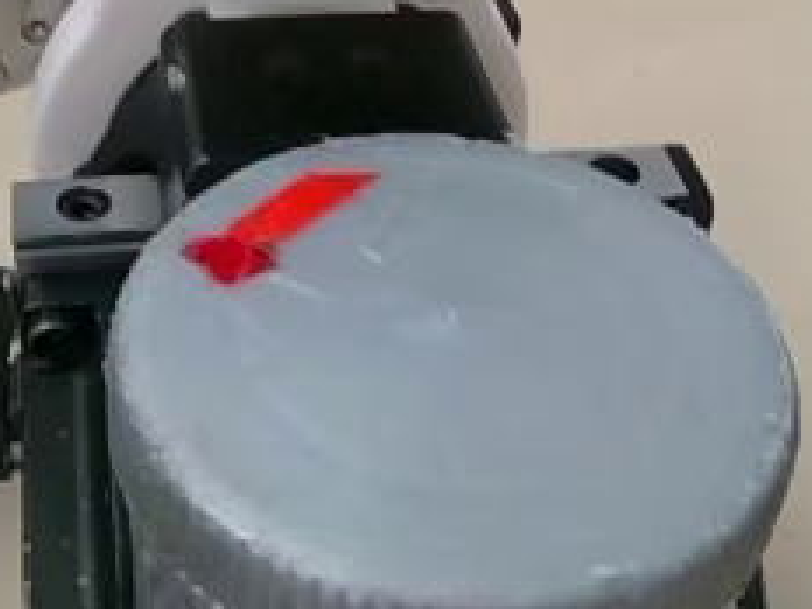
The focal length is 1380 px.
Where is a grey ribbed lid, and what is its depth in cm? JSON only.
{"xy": [474, 449], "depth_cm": 8.4}
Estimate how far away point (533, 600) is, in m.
0.077
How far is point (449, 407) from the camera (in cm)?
8.7
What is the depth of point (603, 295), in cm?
9.6
